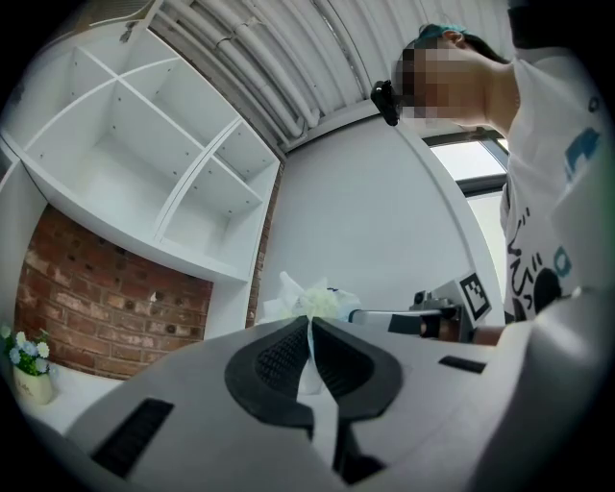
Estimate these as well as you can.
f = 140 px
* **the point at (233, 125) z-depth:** 46.0 centimeters
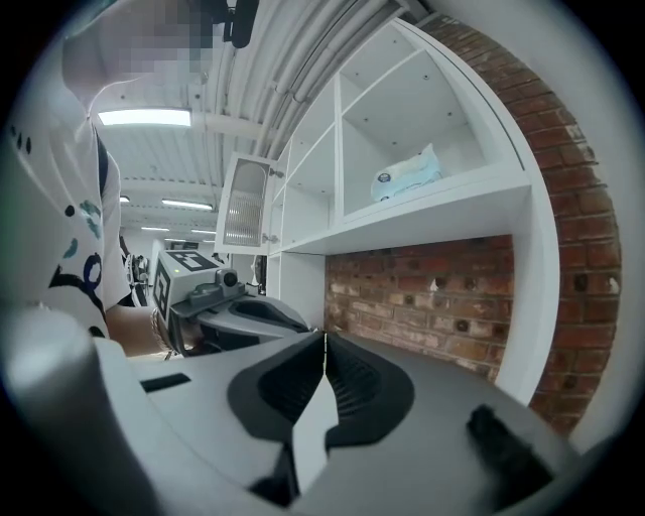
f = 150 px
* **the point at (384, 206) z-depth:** 20.9 centimeters
